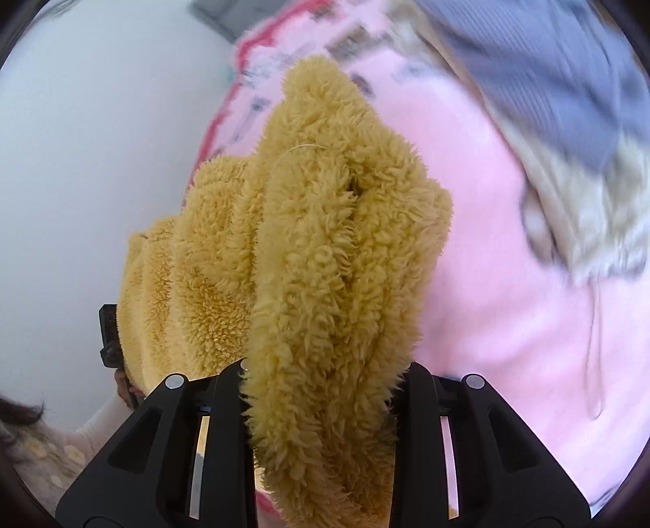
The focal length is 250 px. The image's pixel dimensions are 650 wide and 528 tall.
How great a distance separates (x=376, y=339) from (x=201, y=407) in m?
0.061

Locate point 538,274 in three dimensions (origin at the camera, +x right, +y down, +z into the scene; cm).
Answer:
(20.0, 1.2, 17.0)

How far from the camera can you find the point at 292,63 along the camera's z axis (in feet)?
2.272

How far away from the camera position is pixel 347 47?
0.483 m

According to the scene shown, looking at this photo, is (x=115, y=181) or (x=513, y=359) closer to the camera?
(x=513, y=359)

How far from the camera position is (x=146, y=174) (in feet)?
2.781

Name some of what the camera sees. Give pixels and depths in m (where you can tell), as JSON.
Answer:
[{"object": "grey ribbed garment", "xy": [561, 69]}, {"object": "pink blanket", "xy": [508, 325], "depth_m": 0.180}]

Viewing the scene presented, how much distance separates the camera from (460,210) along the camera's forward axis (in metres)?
0.243

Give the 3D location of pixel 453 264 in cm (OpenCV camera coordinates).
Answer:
(13.5, 0.3, 23.6)

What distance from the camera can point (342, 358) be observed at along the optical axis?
2.63 inches

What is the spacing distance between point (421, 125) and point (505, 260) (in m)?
0.219

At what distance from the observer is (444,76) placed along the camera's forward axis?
278 millimetres

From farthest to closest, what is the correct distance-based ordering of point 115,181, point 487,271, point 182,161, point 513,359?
point 182,161
point 115,181
point 487,271
point 513,359

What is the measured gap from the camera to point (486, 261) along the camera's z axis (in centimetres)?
21.1

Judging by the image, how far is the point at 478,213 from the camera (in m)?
0.228

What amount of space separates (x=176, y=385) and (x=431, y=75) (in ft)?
1.542

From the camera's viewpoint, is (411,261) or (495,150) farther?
(495,150)

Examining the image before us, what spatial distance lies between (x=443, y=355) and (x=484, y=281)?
3.28 inches
